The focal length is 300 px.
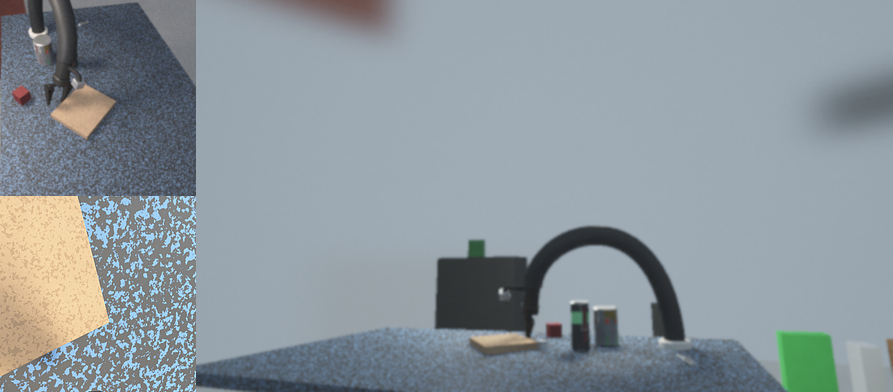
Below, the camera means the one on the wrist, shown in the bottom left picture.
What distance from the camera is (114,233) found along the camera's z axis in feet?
0.559

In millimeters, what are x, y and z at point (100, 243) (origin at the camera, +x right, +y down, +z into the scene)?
(1, -28, 166)

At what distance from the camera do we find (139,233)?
7.09 inches

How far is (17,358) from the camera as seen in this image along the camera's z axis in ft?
0.412

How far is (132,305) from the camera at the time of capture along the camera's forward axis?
0.608ft

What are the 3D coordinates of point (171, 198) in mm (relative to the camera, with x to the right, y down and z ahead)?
(44, -59, 190)

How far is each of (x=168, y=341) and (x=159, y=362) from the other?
0.048 ft

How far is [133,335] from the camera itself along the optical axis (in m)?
0.189

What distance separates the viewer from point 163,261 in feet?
0.636

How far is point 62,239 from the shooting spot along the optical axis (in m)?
0.129

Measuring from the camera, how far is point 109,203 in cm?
16.5

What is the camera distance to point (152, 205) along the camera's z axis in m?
0.182

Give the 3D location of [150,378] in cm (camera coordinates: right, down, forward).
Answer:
(3.3, 5.4, 20.3)

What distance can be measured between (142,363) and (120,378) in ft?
0.060
